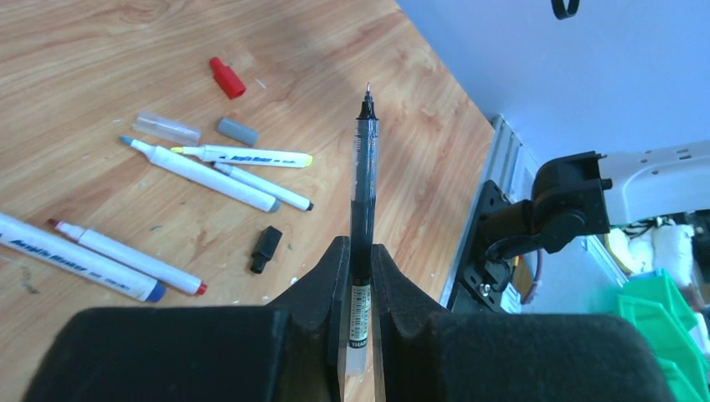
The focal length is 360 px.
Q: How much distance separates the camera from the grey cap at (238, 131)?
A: 27.8cm
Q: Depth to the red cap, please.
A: 28.8cm
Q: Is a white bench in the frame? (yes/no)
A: no
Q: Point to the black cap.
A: (266, 249)
